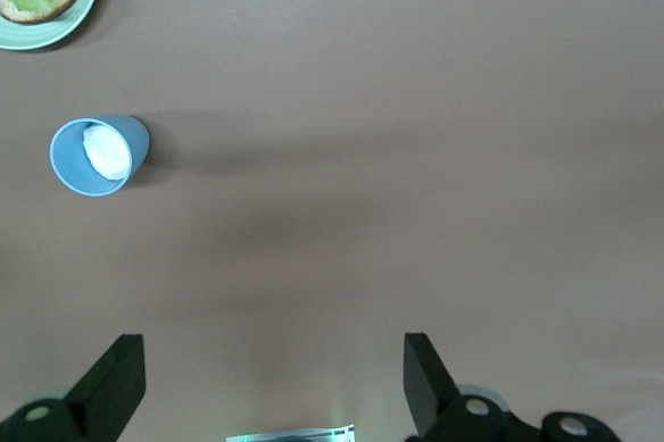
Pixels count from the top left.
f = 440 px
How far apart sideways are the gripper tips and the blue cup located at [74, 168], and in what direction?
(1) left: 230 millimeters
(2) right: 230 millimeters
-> (1) left: 230 millimeters
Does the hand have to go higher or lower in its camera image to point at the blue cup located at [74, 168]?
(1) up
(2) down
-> (1) up
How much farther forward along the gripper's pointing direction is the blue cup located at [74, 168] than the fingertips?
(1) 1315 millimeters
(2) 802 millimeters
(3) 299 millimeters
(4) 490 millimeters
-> (3) 299 millimeters
